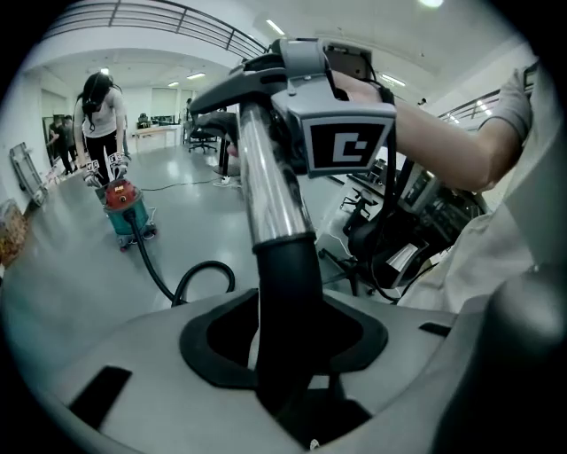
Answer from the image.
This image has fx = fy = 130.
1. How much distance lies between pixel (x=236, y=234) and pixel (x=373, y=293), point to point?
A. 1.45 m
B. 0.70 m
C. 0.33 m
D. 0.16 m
A.
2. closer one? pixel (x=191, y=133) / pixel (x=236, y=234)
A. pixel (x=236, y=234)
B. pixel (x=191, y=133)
A.
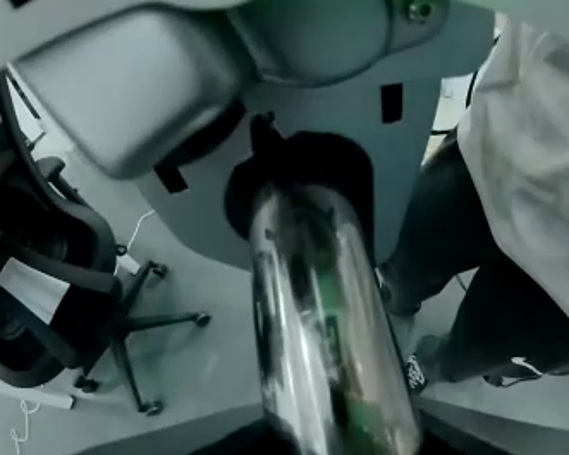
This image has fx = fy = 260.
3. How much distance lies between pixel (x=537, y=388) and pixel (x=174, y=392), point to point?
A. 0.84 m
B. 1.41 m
B.
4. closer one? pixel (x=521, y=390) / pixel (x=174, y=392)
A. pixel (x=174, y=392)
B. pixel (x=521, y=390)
B.
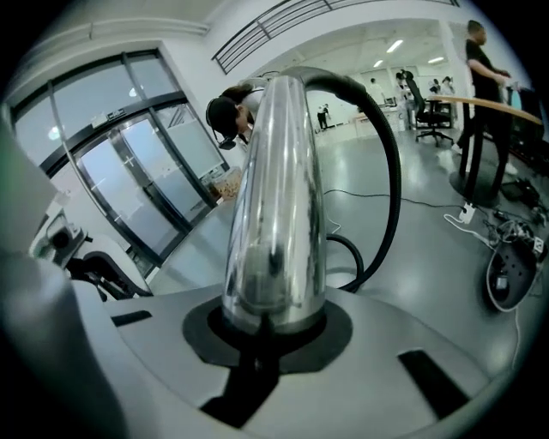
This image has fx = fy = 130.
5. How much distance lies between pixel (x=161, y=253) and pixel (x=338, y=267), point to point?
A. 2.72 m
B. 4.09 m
A.
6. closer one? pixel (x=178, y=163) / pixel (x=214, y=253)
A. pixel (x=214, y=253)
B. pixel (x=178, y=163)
A.
